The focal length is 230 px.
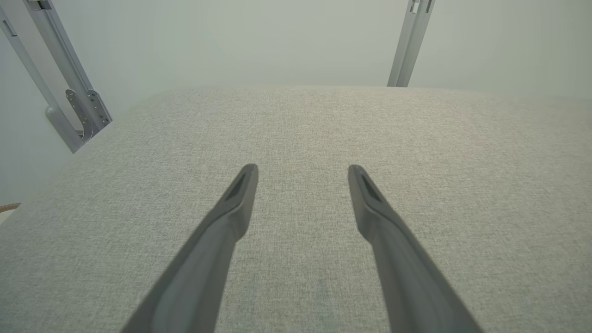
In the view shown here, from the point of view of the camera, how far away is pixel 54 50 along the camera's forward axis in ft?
1.991

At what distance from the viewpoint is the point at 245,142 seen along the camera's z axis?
27.2 centimetres

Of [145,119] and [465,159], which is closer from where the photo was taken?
[465,159]

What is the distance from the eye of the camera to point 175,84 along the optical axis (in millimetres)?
717

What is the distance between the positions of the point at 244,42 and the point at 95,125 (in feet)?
1.997

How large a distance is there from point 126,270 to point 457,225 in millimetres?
265

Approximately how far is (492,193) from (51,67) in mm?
1026

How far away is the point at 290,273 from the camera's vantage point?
161 mm

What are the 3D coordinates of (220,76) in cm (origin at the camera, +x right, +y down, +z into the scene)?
(-24.2, -25.4, 70.5)

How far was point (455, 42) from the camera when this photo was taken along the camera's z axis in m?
0.663

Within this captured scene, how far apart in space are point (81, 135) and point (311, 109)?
85.5 centimetres

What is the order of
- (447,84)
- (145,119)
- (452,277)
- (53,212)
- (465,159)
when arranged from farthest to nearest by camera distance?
(447,84), (145,119), (465,159), (53,212), (452,277)

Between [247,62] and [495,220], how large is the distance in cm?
68.0

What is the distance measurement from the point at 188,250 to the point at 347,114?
0.963 ft

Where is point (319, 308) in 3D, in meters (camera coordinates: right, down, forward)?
(0.014, 0.100, 0.145)

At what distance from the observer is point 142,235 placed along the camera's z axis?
179mm

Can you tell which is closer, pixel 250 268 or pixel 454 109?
pixel 250 268

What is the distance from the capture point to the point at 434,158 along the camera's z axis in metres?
0.250

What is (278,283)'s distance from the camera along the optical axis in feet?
0.510

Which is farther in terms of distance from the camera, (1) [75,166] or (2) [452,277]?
(1) [75,166]

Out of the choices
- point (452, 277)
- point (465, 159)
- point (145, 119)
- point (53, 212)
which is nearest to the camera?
point (452, 277)

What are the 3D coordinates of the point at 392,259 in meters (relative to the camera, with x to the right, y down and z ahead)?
(0.028, 0.030, 0.065)

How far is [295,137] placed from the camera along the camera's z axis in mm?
279
